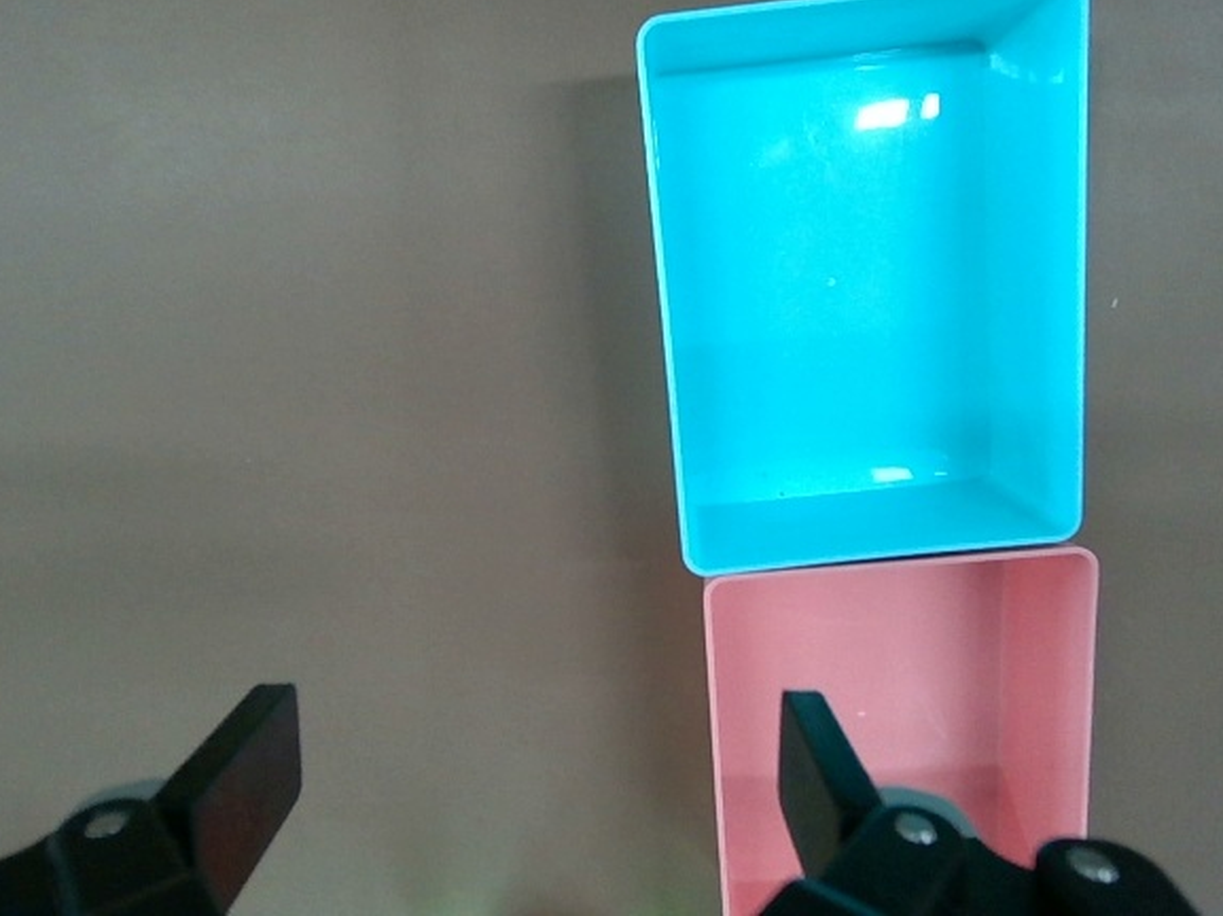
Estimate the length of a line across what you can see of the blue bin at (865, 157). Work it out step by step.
Physical size ≈ 25.5 cm
Opposite edges: (661, 293), (1083, 254)
Size in the image = √((1083 − 661)² + (293 − 254)²) = 424 px
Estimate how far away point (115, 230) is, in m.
0.568
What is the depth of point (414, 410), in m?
0.588
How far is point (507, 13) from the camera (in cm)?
53.6
